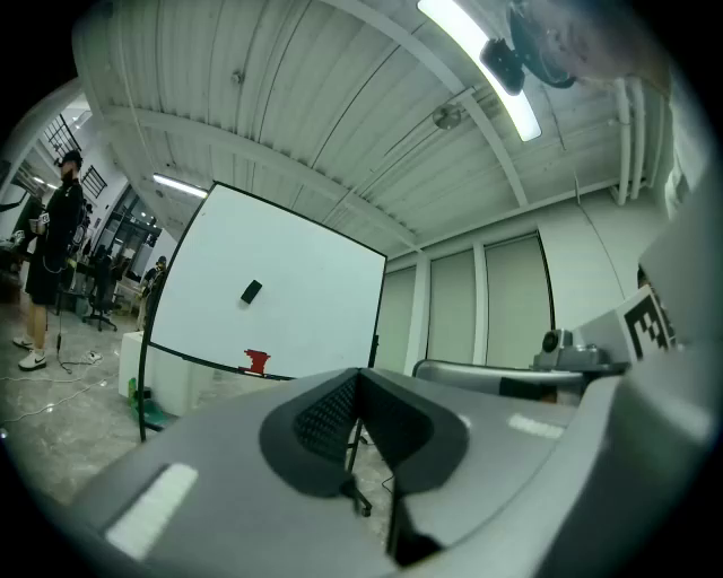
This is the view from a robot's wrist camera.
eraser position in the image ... 251,292
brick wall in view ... no
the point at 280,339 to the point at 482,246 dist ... 2417 mm
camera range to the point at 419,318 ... 2309 mm
